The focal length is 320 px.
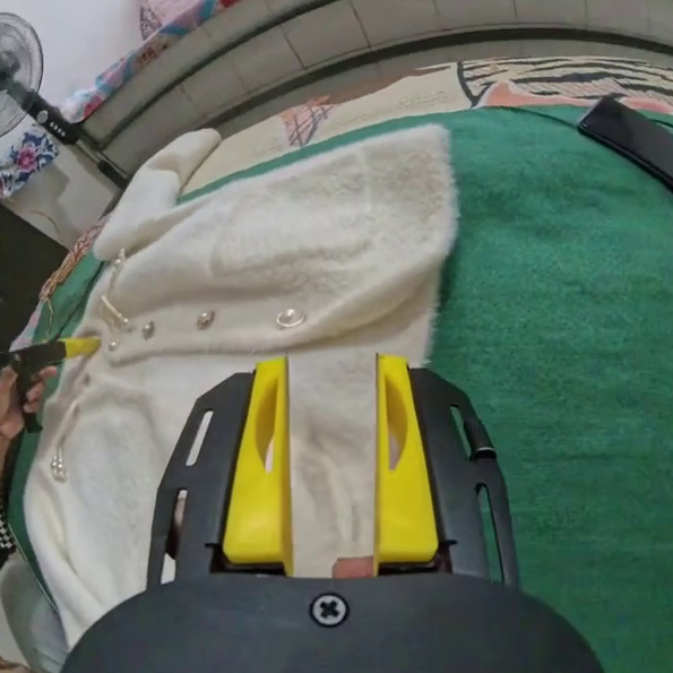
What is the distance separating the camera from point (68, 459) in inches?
15.41

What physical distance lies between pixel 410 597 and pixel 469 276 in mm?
256

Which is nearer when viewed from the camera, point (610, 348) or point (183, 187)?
point (610, 348)

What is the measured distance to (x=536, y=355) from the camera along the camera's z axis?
20.5 cm

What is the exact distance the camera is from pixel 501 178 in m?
0.279

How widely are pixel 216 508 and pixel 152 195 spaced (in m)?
0.633

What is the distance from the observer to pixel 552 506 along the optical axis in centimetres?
15.8

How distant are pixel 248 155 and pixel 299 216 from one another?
360 mm

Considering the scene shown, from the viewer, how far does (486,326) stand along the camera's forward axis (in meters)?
0.231

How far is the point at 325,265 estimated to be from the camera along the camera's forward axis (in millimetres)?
296

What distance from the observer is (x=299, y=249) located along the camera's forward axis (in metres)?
0.317

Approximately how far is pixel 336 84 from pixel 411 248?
3.651 ft

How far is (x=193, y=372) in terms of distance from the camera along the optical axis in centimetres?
31.8

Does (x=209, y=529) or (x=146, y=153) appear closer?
(x=209, y=529)

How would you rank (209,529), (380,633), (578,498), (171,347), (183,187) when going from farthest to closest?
(183,187), (171,347), (578,498), (209,529), (380,633)

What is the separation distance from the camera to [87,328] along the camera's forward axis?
488 mm

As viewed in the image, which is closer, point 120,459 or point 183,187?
point 120,459

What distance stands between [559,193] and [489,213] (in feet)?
0.251

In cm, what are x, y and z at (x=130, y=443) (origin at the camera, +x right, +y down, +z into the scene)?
(-26.1, 12.9, 33.6)

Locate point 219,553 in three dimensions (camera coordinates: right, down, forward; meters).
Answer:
(-0.026, 0.047, 0.057)

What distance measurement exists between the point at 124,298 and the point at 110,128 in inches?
55.45

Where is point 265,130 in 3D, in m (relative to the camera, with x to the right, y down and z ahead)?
(-0.152, -0.447, 0.605)

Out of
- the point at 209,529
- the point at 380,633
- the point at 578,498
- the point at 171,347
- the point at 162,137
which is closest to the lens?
the point at 380,633
